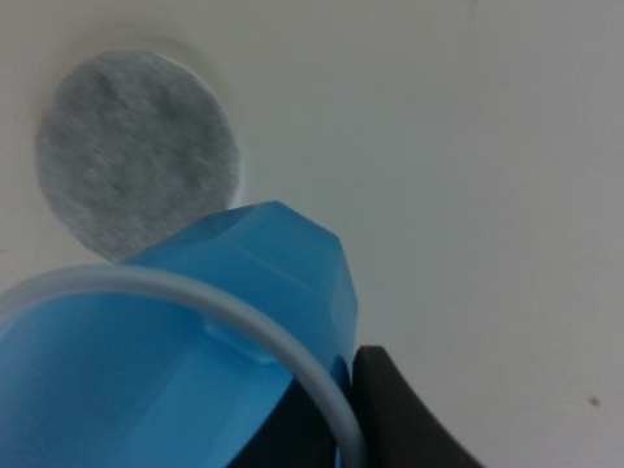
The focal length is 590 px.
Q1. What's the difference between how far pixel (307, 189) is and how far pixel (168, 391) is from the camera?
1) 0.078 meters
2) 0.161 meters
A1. 1

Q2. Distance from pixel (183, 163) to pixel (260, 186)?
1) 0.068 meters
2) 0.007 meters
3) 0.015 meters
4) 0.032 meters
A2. 4

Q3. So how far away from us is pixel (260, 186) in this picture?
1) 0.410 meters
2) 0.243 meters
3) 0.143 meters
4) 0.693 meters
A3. 2

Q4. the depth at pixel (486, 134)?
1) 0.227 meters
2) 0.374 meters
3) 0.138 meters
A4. 1

